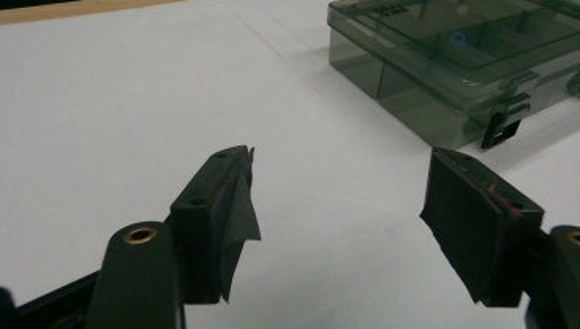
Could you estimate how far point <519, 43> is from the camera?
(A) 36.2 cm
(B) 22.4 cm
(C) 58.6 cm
B
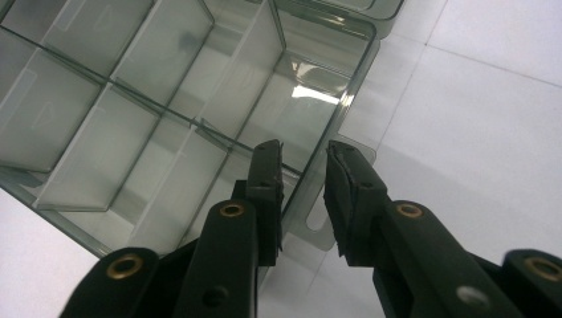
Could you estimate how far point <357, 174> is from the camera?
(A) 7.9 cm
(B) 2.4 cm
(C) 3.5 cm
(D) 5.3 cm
A
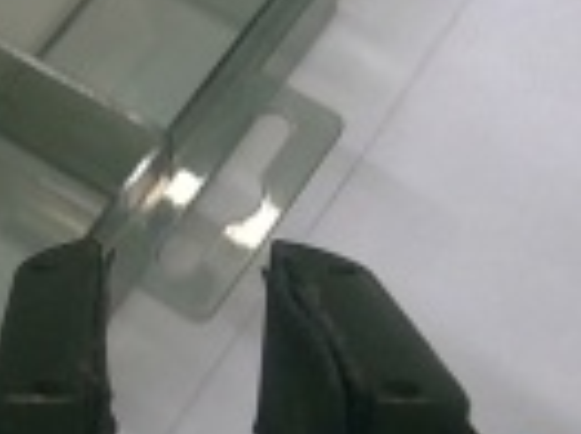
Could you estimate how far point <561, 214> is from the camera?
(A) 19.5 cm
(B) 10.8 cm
A
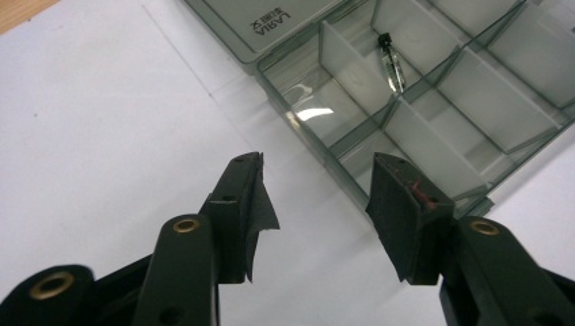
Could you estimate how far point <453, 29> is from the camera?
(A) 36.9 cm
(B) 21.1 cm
B
